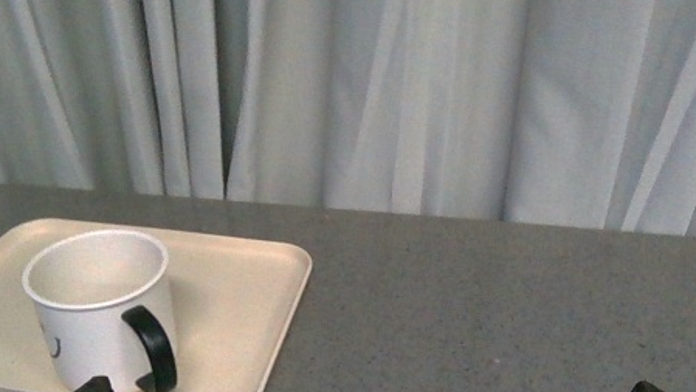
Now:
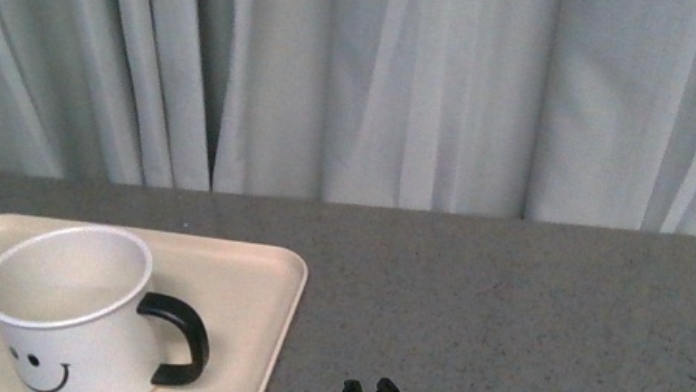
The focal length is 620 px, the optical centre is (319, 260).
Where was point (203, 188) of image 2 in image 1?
[218, 197]
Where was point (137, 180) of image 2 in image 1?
[159, 190]
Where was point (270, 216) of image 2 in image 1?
[278, 220]
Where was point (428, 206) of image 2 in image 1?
[418, 210]
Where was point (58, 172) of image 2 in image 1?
[89, 185]
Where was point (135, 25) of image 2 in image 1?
[161, 54]
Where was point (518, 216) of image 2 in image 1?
[497, 218]
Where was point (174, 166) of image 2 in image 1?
[192, 178]
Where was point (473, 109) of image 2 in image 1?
[454, 124]
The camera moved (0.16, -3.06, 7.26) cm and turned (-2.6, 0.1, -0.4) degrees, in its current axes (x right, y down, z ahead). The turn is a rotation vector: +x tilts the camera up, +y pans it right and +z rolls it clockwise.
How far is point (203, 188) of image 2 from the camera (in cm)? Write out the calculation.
In image 1: (218, 197)
Lens distortion: small
Without the rotation = (218, 197) rotated by (2.6, -0.1, 0.4) degrees = (217, 168)
Parallax in y = 168 - 188 = -20 px
Pixels from centre = 168 - 260 = -92 px
Depth = (focal length * move down - pixels from centre * move ahead) / parallax = (620 * (-3.06) - (-92) * 7.26) / (-20) = (-1897.2 - (-667.92)) / (-20) = -1229.28 / (-20) = 61.5 cm
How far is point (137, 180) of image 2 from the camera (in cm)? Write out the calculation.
In image 1: (159, 190)
Lens distortion: small
Without the rotation = (159, 190) rotated by (2.6, -0.1, 0.4) degrees = (157, 160)
Parallax in x = 157 - 137 = 20 px
Pixels from centre = 157 - 319 = -162 px
Depth = (focal length * move right - pixels from centre * move ahead) / parallax = (620 * 0.16 - (-162) * 7.26) / 20 = (99.2 - (-1176.12)) / 20 = 1275.32 / 20 = 63.8 cm
